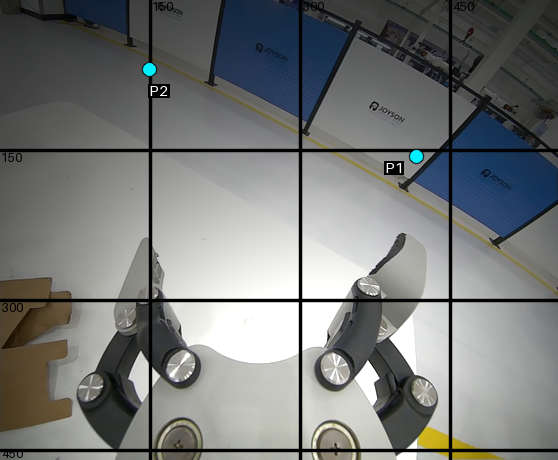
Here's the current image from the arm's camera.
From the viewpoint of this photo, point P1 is 2.4 m away.
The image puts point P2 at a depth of 2.5 m.
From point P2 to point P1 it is 3.4 m.
